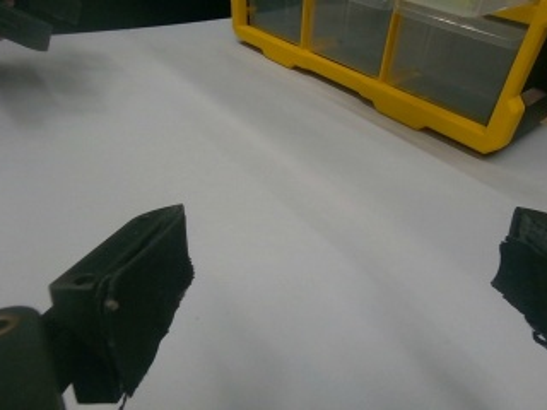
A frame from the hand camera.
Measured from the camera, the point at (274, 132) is 333 millimeters away.
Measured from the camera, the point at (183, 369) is 167 millimeters away.
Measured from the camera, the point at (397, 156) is 306 millimeters away.
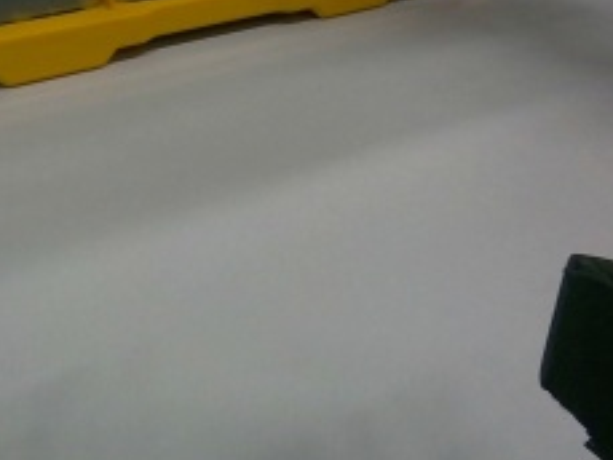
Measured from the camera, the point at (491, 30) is 371 millimeters away.
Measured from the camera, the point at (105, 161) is 223 millimeters away.
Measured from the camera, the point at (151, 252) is 189 millimeters away.
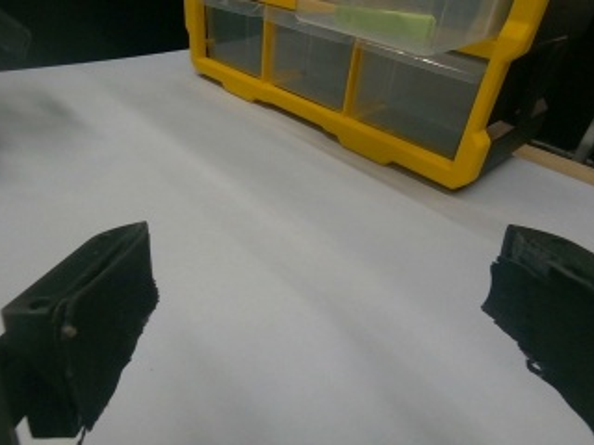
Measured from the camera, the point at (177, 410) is 174 millimeters away.
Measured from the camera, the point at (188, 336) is 205 millimeters away.
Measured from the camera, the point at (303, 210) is 304 millimeters away.
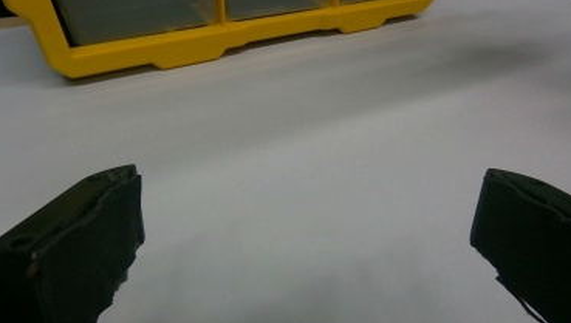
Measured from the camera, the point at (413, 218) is 176 millimeters away.
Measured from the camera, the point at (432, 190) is 192 millimeters away.
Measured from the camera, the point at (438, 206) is 183 millimeters away.
